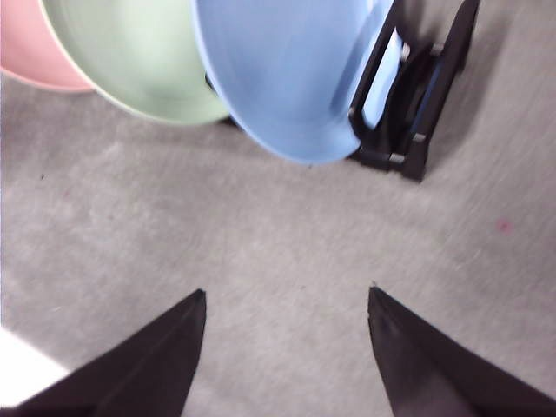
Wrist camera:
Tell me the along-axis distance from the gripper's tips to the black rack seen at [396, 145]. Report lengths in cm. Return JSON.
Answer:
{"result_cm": 20.8}
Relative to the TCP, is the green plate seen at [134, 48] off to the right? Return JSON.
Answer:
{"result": false}
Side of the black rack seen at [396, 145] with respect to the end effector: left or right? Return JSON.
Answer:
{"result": "right"}
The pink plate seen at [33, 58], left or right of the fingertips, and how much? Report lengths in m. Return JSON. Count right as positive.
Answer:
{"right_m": -0.244}
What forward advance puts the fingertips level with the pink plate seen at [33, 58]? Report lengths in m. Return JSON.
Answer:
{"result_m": 0.304}
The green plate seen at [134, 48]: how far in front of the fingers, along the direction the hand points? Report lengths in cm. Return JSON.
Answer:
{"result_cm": 25.2}
